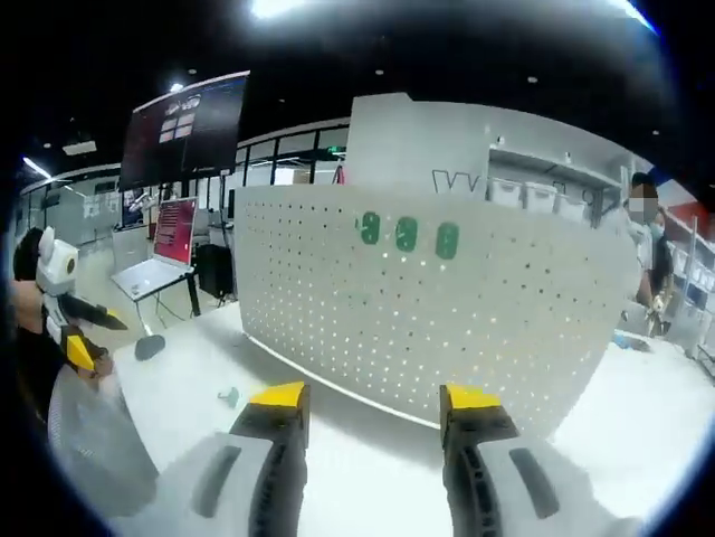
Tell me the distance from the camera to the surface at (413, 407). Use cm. 35.5
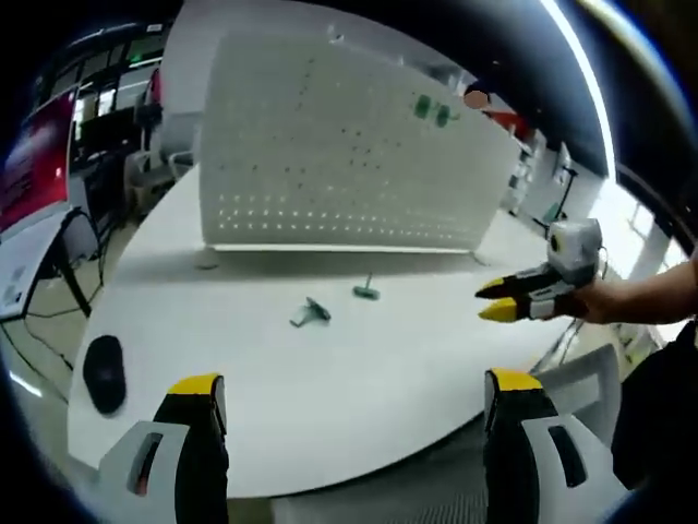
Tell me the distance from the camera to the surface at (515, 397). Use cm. 6.8
